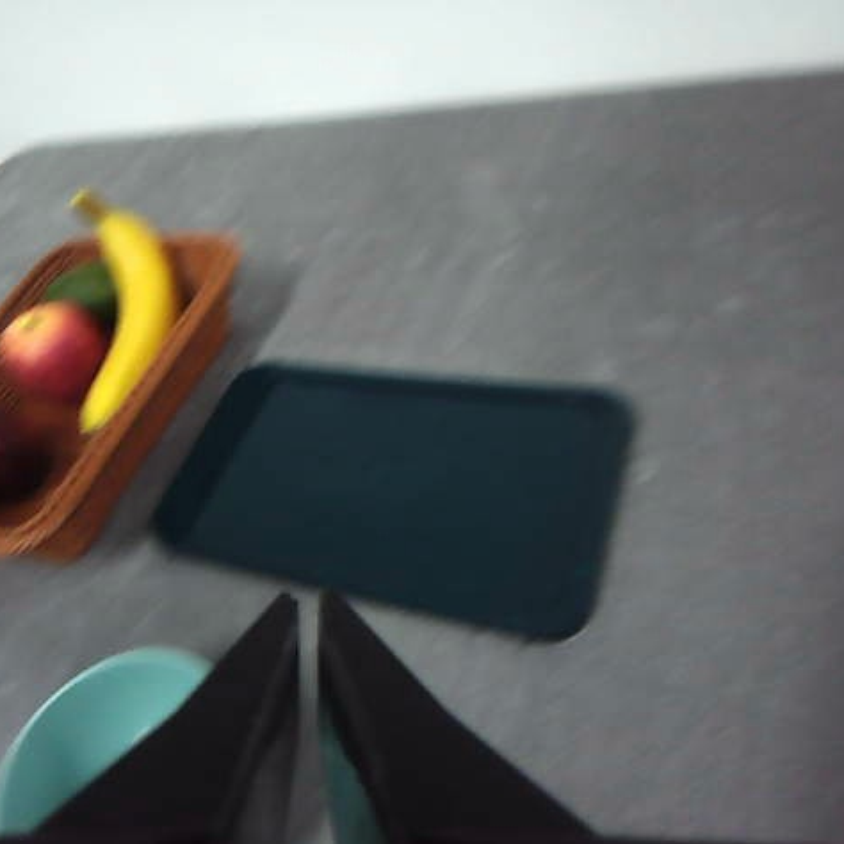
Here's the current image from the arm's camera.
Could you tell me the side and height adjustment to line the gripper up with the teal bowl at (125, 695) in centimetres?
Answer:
8.6 left and 18.8 down
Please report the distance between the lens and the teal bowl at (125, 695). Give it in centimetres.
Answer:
38.5
